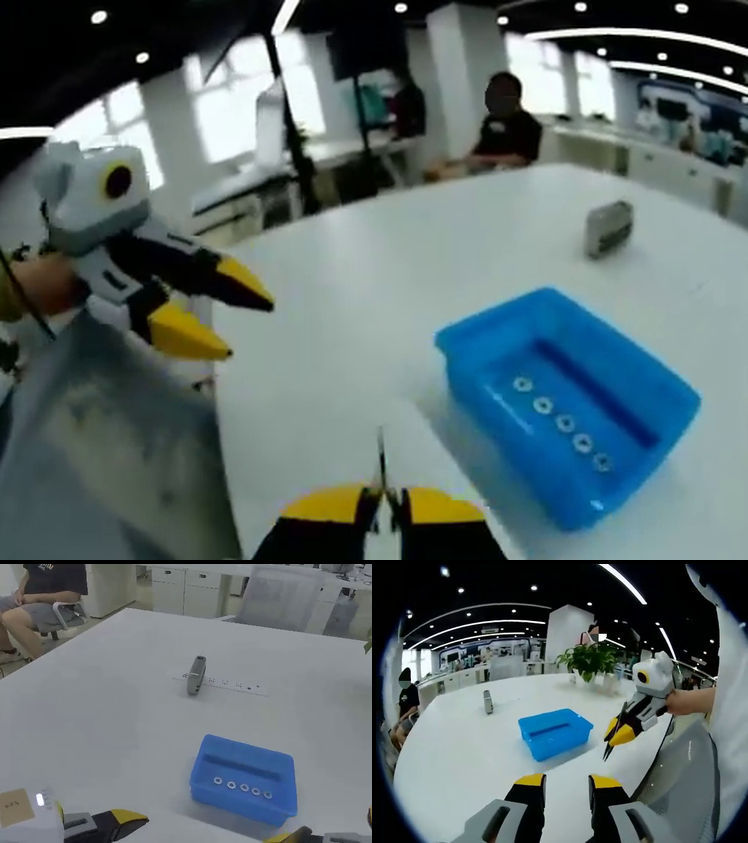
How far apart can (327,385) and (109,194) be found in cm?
23.3

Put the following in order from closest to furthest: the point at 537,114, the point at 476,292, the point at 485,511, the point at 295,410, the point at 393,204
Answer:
the point at 485,511 → the point at 295,410 → the point at 476,292 → the point at 393,204 → the point at 537,114

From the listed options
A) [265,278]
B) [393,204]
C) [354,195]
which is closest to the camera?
[265,278]

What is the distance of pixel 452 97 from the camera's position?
3.40 meters

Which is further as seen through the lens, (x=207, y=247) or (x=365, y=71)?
(x=365, y=71)

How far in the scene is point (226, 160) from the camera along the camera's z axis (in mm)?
3528

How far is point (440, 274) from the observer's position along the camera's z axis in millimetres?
419

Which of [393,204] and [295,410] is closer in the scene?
[295,410]

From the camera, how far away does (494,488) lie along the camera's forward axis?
170 mm

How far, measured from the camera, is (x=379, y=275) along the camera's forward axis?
1.454 ft

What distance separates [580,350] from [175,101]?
4.35 m

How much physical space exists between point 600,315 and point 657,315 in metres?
0.08

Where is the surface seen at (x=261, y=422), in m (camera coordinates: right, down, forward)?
(-0.097, 0.118, 0.251)

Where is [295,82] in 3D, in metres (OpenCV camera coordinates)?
(-0.950, -2.436, 3.472)

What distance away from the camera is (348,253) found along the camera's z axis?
0.53 m

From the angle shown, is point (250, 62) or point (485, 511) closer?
point (485, 511)

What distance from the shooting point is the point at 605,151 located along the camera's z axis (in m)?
2.41

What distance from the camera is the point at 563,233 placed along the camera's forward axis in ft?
1.58

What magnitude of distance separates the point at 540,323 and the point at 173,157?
4209mm

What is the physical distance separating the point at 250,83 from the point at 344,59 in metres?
2.35

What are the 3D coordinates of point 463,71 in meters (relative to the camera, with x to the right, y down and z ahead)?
(0.947, -2.326, 3.047)

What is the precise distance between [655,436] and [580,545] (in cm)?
10.0

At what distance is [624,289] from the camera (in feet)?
1.07
